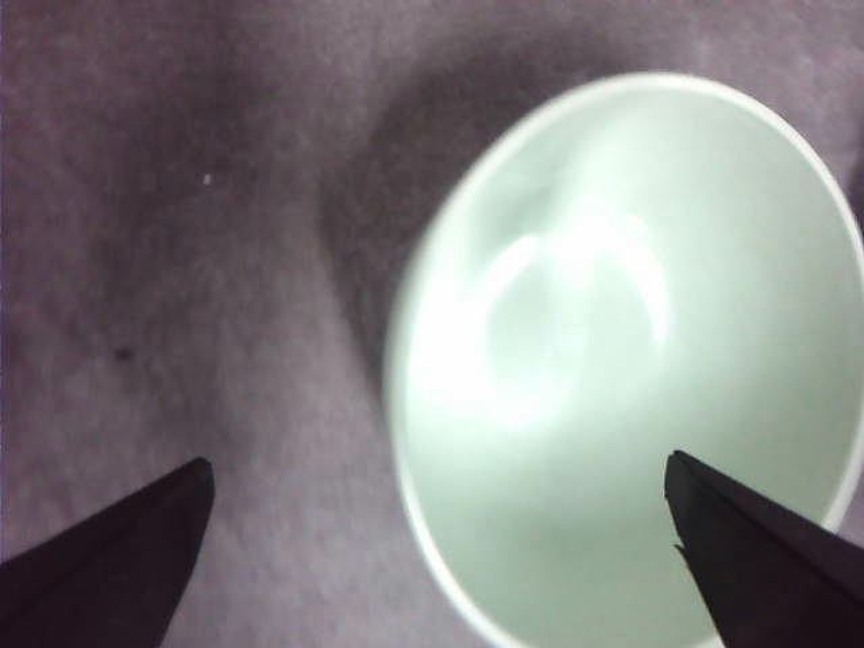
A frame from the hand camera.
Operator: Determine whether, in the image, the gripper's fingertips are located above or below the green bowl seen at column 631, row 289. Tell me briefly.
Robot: The gripper's fingertips appear below the green bowl seen at column 631, row 289 in the image.
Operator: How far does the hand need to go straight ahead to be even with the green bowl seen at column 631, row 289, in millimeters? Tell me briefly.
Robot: 83 mm more.
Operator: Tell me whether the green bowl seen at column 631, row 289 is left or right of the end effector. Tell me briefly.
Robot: Easy: right.
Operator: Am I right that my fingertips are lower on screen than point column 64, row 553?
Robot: No.
